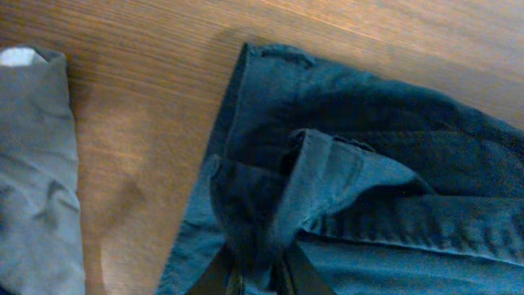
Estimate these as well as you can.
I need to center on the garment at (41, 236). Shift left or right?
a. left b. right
a

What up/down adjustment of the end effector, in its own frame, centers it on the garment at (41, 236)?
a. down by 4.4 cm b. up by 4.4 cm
a

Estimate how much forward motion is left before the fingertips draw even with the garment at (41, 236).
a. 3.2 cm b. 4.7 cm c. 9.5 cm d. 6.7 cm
b

